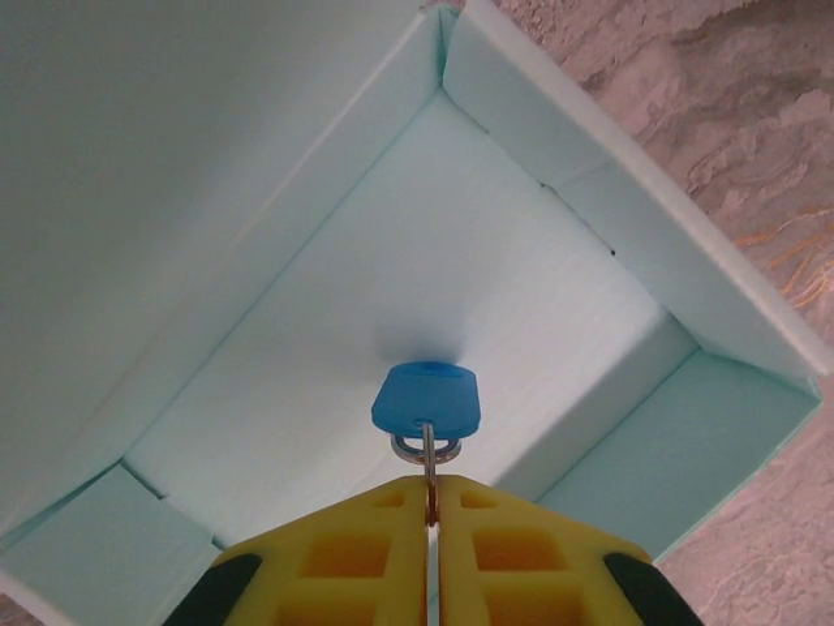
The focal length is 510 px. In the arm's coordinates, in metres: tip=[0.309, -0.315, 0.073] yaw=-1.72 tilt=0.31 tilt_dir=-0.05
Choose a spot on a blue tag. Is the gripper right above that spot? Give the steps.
Blue tag: pixel (424, 391)
Going straight down, the gripper lands at: (436, 412)
Offset right in the image ≈ -0.002 m
Offset up in the image ≈ 0.014 m
Image right, in the arm's axes = (cos(yaw), sin(yaw)) = (cos(-1.72), sin(-1.72)) = (-0.149, -0.989)
Image up, in the arm's axes = (-sin(yaw), cos(yaw)) = (0.989, -0.149)
Move = offset right × image right + offset up × image up = -0.002 × (-0.149, -0.989) + 0.014 × (0.989, -0.149) = (0.014, 0.000) m
Goal = tip + move = (0.309, -0.315) + (0.014, 0.000) = (0.323, -0.315) m
Distance to move = √(0.014² + 0.000²) = 0.014 m
Lined up (within 0.02 m)? 0.014 < 0.02, so yes
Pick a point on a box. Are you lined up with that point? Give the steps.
Box: pixel (276, 202)
Going straight down, the gripper lands at: (436, 412)
Offset right in the image ≈ -0.031 m
Offset up in the image ≈ 0.055 m
Image right, in the arm's axes = (cos(yaw), sin(yaw)) = (cos(-1.72), sin(-1.72)) = (-0.149, -0.989)
Image up, in the arm's axes = (-sin(yaw), cos(yaw)) = (0.989, -0.149)
Move = offset right × image right + offset up × image up = -0.031 × (-0.149, -0.989) + 0.055 × (0.989, -0.149) = (0.059, 0.022) m
Goal = tip + move = (0.309, -0.315) + (0.059, 0.022) = (0.368, -0.293) m
Distance to move = √(0.059² + 0.022²) = 0.063 m
Lined up (within 0.02 m)? 0.063 ≥ 0.02, so no
